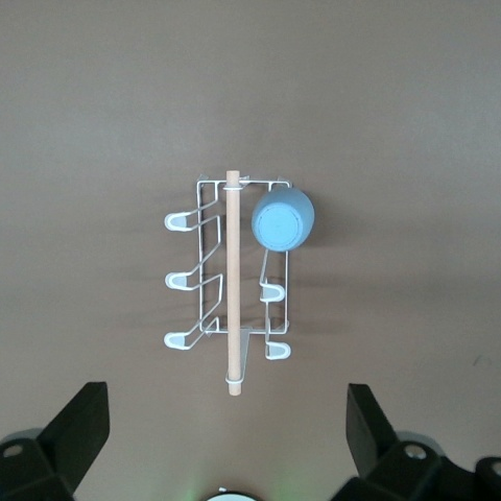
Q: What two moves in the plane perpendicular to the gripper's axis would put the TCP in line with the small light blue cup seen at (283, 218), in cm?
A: Right: 4.2 centimeters, up: 7.7 centimeters.
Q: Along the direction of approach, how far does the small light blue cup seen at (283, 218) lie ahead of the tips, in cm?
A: About 27.4 centimeters.
